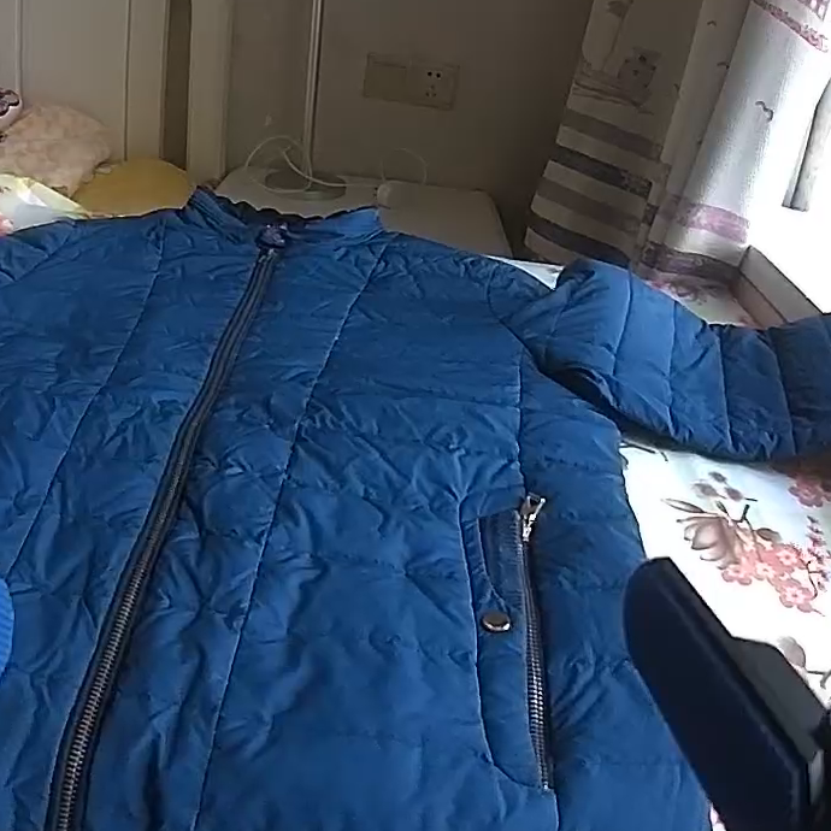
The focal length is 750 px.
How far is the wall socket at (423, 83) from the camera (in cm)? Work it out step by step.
True span ≈ 17.1 cm
Edges: (365, 75), (456, 88)
Span in pixels = sqrt((456 - 365)^2 + (88 - 75)^2) = 92 px
Distance = focal length * true span / span in pixels = 750 * 17.1 / 92 = 139.4 cm
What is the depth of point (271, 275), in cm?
62.5
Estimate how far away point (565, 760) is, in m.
0.260
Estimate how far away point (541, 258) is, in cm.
115.8
